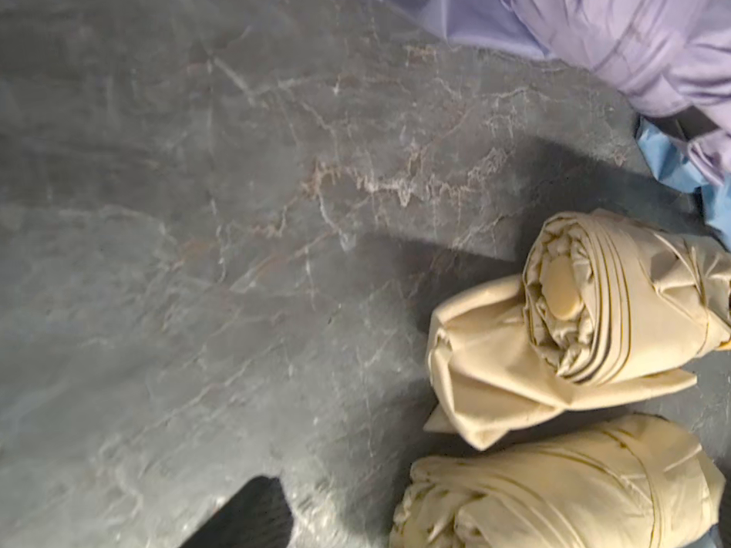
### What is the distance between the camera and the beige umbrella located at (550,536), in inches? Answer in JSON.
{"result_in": 7.2}

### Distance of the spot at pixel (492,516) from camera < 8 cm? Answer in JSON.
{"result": false}

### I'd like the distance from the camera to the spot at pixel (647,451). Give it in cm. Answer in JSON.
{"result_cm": 21.8}

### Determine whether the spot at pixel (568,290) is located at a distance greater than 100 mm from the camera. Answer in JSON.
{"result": true}

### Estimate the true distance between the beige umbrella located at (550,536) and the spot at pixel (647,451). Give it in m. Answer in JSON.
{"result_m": 0.070}

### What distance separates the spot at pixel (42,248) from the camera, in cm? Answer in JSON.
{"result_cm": 14.3}

